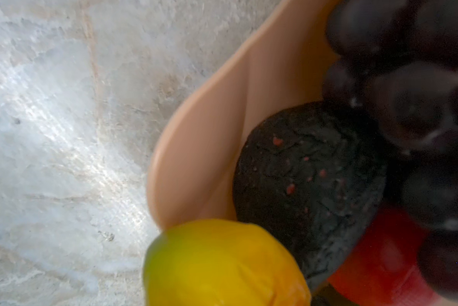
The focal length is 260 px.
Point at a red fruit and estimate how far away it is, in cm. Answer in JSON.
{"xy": [380, 280], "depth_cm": 10.5}
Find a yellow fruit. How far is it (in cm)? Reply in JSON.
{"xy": [231, 305], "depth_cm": 6.5}
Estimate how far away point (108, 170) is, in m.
0.13
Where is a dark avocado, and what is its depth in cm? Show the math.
Pixel: (311, 169)
Edge pixels: (258, 125), (365, 228)
Size in the image = √((365 − 258)² + (228 − 125)²) = 149 px
True size ≈ 5.4 cm
Distance = focal length × true size ÷ size in the image = 260 × 5.4 ÷ 149 = 9.4 cm
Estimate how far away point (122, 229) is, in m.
0.15
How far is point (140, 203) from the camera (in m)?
0.14
